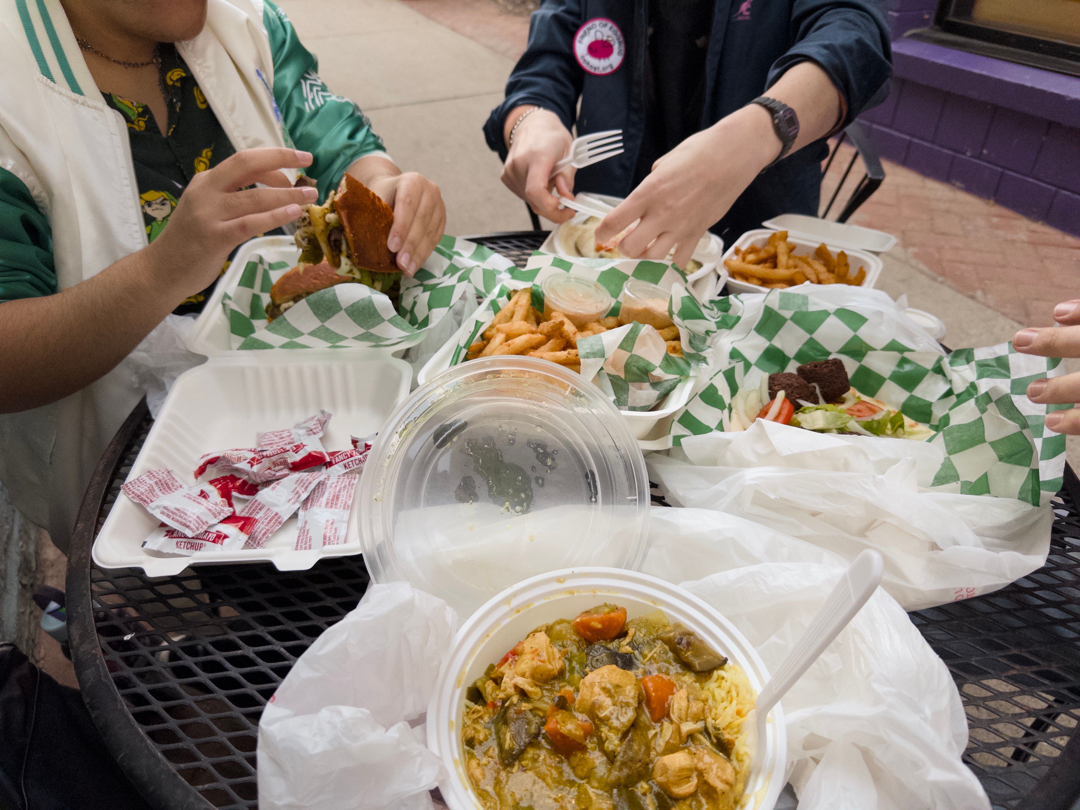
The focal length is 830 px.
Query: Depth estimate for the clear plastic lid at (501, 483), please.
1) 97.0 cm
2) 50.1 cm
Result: 2
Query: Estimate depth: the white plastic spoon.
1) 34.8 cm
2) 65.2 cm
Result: 1
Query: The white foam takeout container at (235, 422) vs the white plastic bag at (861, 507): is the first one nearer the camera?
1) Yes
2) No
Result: 2
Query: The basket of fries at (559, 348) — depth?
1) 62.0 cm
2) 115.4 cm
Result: 1
